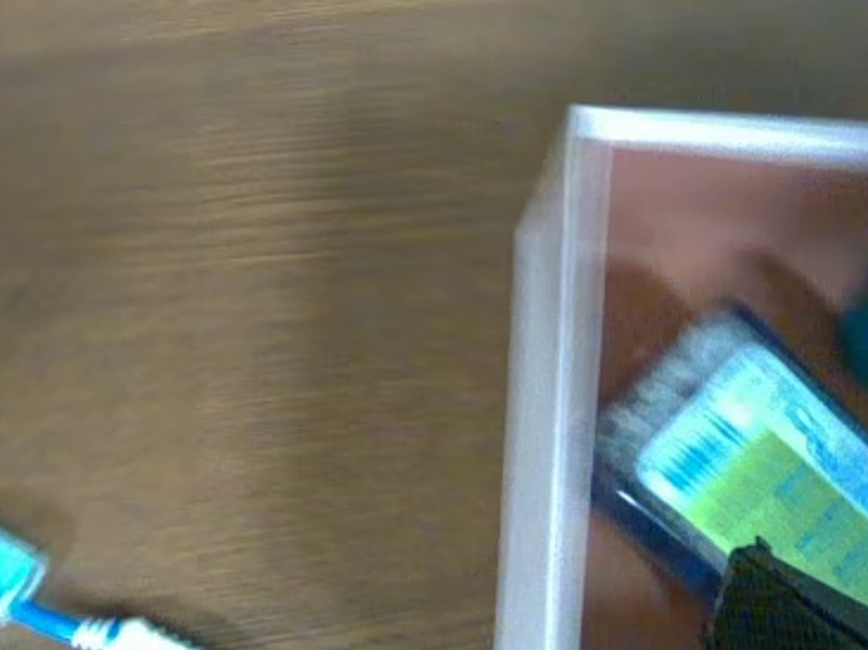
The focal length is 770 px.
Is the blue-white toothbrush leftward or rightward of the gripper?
Left.
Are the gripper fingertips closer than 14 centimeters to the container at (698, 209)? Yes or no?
No.
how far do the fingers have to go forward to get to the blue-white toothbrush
Approx. 12.8 centimeters.
